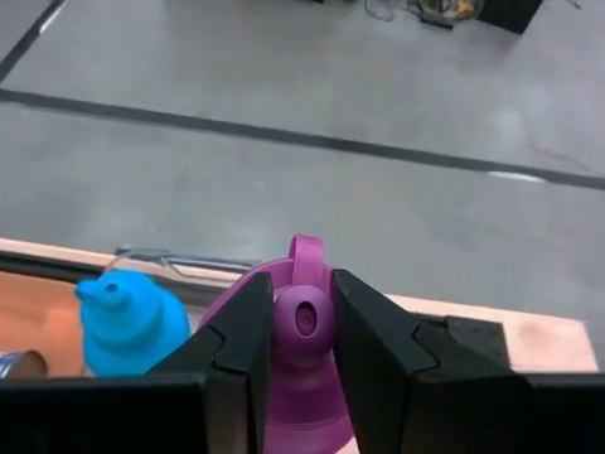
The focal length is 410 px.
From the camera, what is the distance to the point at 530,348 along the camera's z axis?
0.453 meters

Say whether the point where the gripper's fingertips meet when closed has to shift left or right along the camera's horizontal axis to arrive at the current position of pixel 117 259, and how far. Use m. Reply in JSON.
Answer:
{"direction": "left", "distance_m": 0.198}

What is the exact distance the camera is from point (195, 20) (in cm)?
211.8

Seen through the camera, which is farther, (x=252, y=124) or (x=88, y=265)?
(x=252, y=124)

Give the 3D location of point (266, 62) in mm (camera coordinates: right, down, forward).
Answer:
(-180, -811, 2005)

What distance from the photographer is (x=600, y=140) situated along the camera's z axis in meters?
2.003

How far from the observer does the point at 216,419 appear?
39 millimetres

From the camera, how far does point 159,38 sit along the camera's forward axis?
2003 mm

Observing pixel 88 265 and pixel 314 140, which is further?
pixel 314 140

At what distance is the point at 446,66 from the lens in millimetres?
2170

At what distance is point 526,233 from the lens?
1640mm

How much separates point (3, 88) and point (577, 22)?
124.11 inches

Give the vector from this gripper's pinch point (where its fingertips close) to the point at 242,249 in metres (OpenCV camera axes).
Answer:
(-0.213, 0.059, 1.314)

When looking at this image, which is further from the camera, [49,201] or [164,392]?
[49,201]

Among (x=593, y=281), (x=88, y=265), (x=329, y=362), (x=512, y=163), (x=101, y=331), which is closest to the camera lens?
(x=329, y=362)

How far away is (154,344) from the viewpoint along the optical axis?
9.96 inches

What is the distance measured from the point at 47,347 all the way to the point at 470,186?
5.488ft

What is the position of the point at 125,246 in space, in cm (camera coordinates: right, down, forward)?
(-60.6, 6.7, 135.9)

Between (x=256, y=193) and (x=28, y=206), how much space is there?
2.694 feet

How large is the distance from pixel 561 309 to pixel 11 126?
218.6 cm

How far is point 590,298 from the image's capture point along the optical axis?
152.4 centimetres

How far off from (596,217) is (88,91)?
2.201 m

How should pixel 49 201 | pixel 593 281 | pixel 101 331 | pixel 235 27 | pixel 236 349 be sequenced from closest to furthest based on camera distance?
pixel 236 349, pixel 101 331, pixel 49 201, pixel 593 281, pixel 235 27

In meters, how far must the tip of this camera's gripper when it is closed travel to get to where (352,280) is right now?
0.016

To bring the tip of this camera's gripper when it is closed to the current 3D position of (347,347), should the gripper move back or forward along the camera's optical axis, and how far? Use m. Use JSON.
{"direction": "back", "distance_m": 0.020}

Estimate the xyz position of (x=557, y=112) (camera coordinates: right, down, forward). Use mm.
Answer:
(1234, -555, 2074)

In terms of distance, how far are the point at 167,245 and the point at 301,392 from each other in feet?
4.491
